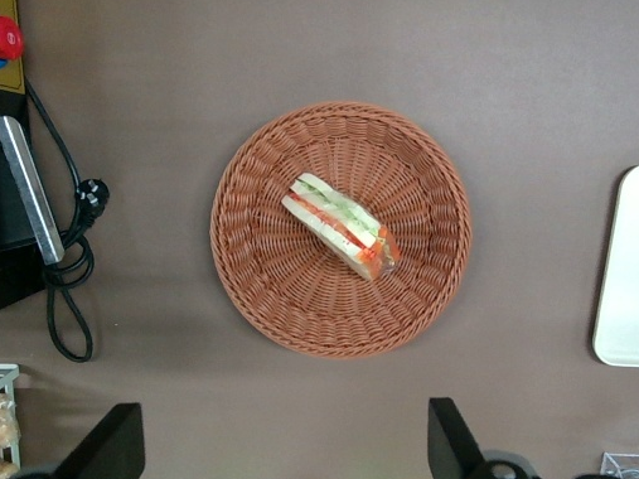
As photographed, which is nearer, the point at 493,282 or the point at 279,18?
the point at 279,18

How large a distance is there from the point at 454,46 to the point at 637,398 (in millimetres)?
530

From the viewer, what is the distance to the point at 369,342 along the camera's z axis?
0.579m

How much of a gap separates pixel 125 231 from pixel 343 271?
27.2cm

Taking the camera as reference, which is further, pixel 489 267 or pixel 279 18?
pixel 489 267

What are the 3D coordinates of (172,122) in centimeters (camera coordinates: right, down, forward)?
(-17.4, -13.8, 59.1)

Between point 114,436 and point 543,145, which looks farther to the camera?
point 543,145

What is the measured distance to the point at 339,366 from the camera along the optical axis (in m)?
0.640

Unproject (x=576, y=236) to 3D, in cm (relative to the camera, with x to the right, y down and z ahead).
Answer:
(32.8, -0.4, 60.2)

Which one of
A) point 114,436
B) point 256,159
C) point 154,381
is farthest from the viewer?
point 154,381

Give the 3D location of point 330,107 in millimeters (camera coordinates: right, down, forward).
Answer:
(13, -143, 531)

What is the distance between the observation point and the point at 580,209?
0.596 meters

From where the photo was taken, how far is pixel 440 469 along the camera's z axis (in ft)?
0.424

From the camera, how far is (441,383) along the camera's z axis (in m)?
0.641

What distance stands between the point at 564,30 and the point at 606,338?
395 millimetres

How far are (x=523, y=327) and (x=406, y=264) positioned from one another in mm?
184

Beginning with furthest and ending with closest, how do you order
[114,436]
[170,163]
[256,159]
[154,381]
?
[154,381] > [170,163] > [256,159] > [114,436]

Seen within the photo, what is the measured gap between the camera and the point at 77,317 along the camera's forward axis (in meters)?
0.628

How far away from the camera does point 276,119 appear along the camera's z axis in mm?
533

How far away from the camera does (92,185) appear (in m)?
0.583

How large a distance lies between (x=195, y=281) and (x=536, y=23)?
51.6 cm

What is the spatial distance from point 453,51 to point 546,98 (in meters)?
0.128

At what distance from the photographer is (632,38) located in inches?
21.98
